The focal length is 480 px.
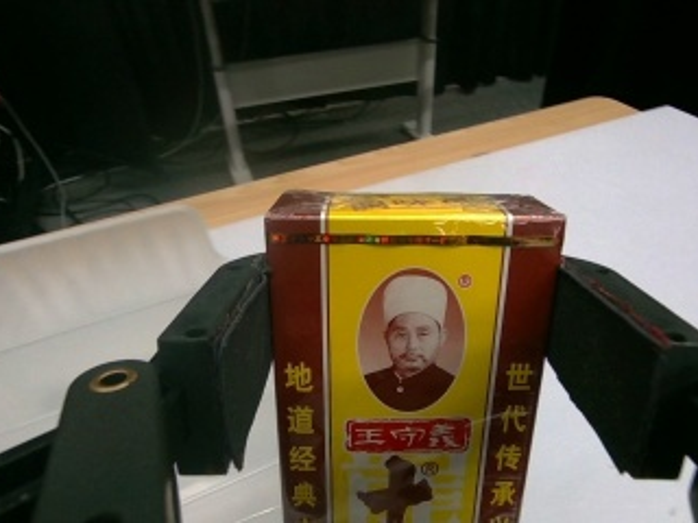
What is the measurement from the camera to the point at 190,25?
1.451 metres

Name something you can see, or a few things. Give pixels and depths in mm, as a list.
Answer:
- bin [42, 317]: 265 mm

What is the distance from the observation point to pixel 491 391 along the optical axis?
95mm

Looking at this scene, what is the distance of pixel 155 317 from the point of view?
0.246 meters

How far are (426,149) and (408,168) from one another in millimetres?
46

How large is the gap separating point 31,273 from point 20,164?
1.494 metres

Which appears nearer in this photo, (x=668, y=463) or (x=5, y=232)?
(x=668, y=463)

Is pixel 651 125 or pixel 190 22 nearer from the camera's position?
pixel 651 125

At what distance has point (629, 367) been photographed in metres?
0.071

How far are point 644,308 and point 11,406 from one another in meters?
0.274

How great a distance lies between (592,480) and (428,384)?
0.190 metres

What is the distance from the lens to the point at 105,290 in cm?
27.2

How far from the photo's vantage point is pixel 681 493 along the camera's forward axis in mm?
222

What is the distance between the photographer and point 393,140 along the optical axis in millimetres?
1857

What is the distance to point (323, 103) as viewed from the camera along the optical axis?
1.917m

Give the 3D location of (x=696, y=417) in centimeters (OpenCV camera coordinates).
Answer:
(4.9, 2.2, 6.5)

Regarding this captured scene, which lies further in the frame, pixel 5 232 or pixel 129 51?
pixel 129 51

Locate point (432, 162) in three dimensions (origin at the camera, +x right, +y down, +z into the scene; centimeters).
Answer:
(8.6, -10.1, 48.2)
